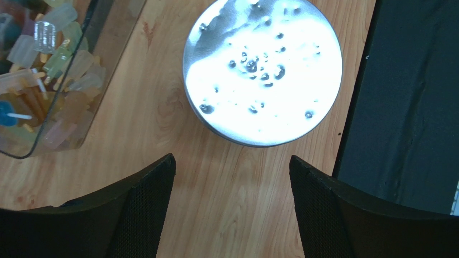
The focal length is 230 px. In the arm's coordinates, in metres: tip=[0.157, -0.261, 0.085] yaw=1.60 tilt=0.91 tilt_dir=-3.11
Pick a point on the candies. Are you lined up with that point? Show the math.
Candies: at (48, 81)
Going straight down, the gripper lands at: (232, 153)
Offset right in the picture ≈ -0.151 m
Offset up in the picture ≈ 0.059 m
Picture right, in the arm's axes = (cos(yaw), sin(yaw)) = (cos(1.60), sin(1.60)) = (-0.029, 1.000)
Picture up, in the arm's axes = (-sin(yaw), cos(yaw)) = (-1.000, -0.029)
Move = offset right × picture right + offset up × picture up = -0.151 × (-0.029, 1.000) + 0.059 × (-1.000, -0.029) = (-0.055, -0.153) m
Goal = tip + move = (0.157, -0.261) + (-0.055, -0.153) = (0.102, -0.414) m
Length of the move = √((-0.055)² + (-0.153)²) = 0.163 m
Lined up (within 0.02 m)? 0.163 ≥ 0.02, so no
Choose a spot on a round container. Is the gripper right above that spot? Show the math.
Round container: at (263, 70)
Going straight down, the gripper lands at: (232, 153)
Offset right in the picture ≈ 0.018 m
Offset up in the picture ≈ 0.054 m
Picture right, in the arm's axes = (cos(yaw), sin(yaw)) = (cos(1.60), sin(1.60)) = (-0.029, 1.000)
Picture up, in the arm's axes = (-sin(yaw), cos(yaw)) = (-1.000, -0.029)
Move = offset right × picture right + offset up × picture up = 0.018 × (-0.029, 1.000) + 0.054 × (-1.000, -0.029) = (-0.055, 0.016) m
Goal = tip + move = (0.157, -0.261) + (-0.055, 0.016) = (0.102, -0.245) m
Length of the move = √((-0.055)² + 0.016²) = 0.057 m
Lined up (within 0.02 m)? 0.057 ≥ 0.02, so no
